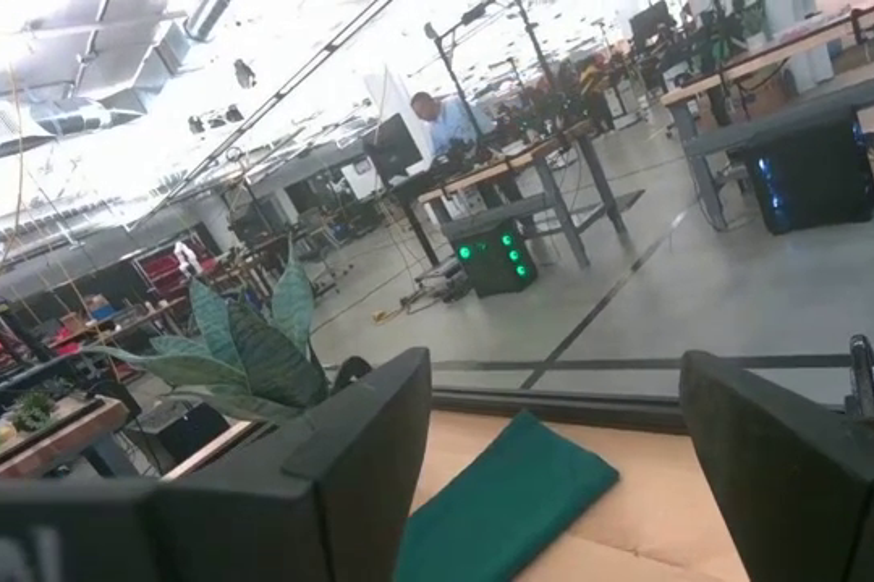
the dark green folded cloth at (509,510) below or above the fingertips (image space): Below.
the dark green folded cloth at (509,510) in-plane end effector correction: 0.6 inches left; 8.4 inches down.
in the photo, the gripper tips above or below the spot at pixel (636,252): Below.
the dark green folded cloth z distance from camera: 14.1 inches.
